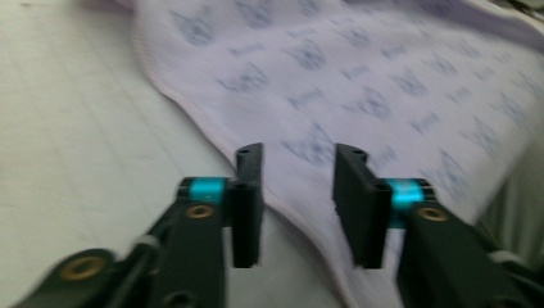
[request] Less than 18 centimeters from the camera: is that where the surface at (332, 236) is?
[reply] Yes.
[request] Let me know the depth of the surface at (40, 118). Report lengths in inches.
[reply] Its depth is about 5.2 inches.
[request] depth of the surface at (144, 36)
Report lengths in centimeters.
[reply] Somewhere near 15.1 centimeters.
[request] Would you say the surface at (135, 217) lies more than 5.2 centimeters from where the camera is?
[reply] Yes.
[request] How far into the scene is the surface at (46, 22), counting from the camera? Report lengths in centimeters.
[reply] Roughly 17.9 centimeters from the viewpoint.
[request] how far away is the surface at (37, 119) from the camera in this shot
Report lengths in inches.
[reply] Close to 5.1 inches.
